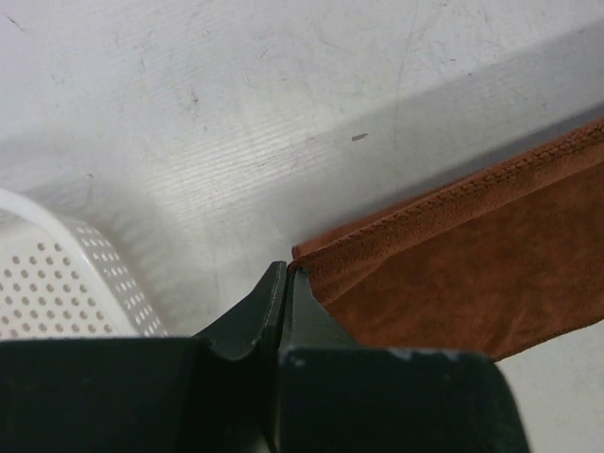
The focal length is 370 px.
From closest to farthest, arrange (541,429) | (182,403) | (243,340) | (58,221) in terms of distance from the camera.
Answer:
(182,403) → (243,340) → (58,221) → (541,429)

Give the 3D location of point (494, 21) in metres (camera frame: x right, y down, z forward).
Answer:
(0.144, -0.156, 0.273)

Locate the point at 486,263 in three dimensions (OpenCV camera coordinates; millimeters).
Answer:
(142, 25, 281)

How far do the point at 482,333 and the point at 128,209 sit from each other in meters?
0.291

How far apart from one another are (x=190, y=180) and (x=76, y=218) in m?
0.089

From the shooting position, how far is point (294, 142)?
277mm

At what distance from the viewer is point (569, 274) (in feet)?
0.951

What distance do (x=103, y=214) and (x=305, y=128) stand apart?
16.4 cm

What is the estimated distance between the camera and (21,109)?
0.264 meters

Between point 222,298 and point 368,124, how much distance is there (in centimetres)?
17.4

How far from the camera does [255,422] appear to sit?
0.212 ft

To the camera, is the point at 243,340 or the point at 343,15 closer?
the point at 243,340

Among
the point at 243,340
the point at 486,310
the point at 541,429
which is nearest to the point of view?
the point at 243,340

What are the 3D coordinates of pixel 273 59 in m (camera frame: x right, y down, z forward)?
(-0.020, -0.124, 0.268)

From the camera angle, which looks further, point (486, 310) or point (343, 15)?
point (486, 310)

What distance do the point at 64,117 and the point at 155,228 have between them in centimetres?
10.2

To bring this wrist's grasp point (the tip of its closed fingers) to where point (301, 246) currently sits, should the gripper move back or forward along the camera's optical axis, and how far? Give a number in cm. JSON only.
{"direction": "forward", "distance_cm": 13.3}

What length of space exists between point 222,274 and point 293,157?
0.105 meters

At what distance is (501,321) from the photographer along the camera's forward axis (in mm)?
293

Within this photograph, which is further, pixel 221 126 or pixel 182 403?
pixel 221 126

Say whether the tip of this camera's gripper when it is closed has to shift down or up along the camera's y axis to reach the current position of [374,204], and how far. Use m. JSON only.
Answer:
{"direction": "up", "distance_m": 0.037}

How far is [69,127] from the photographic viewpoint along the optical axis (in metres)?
0.267

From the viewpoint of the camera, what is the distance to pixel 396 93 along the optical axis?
27.6cm

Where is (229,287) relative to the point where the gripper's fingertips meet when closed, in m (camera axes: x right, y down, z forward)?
(-0.050, 0.027, 0.139)

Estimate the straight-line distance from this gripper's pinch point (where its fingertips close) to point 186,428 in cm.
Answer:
11.5

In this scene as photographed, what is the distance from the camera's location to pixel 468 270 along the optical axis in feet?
0.922

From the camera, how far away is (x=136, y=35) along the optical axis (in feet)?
0.857
